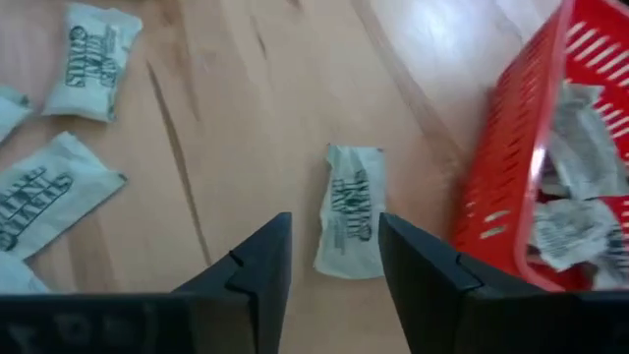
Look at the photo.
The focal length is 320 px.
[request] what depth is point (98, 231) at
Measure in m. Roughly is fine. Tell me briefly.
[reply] 0.12 m or so.
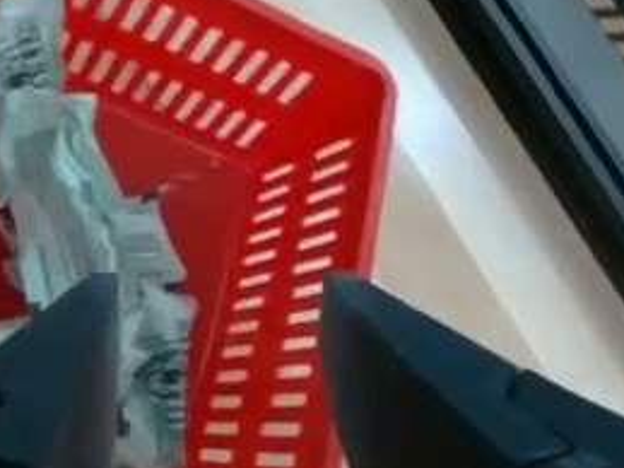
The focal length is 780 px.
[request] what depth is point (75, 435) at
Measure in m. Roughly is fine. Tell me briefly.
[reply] 0.07 m or so.
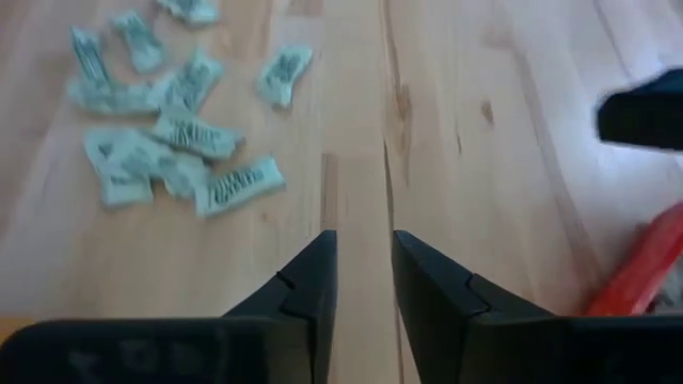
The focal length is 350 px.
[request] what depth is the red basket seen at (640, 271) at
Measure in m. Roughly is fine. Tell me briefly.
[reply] 0.18 m or so.
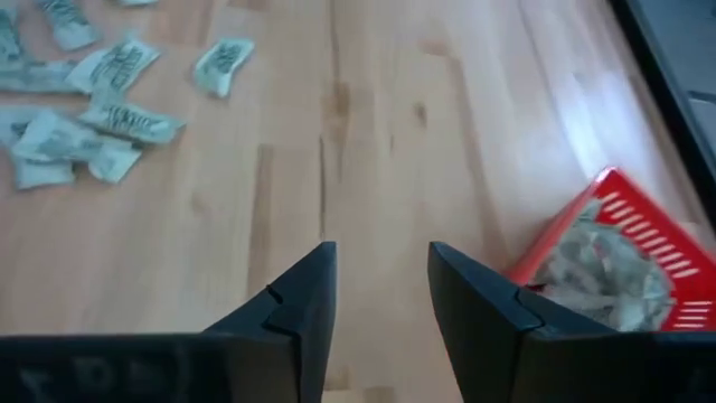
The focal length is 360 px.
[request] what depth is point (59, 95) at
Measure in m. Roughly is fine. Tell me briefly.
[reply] 0.23 m or so.
